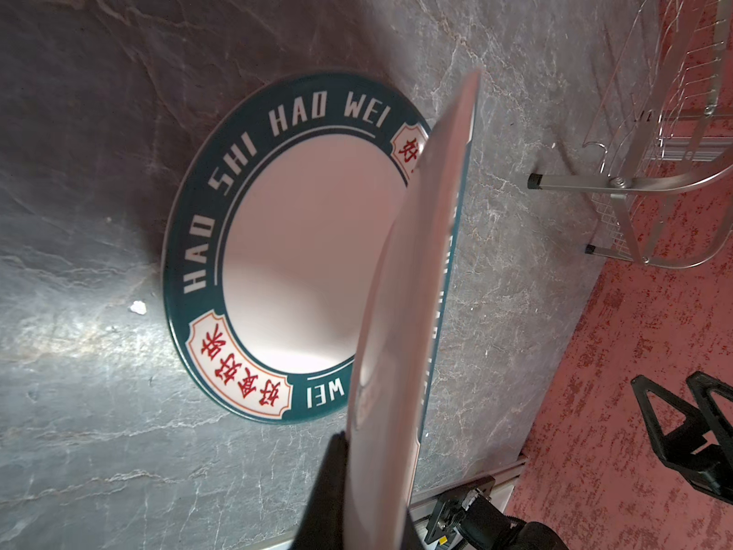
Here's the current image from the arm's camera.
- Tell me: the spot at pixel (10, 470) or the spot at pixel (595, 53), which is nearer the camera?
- the spot at pixel (10, 470)
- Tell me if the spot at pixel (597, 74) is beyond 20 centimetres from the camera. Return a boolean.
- true
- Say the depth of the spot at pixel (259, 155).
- 13 centimetres
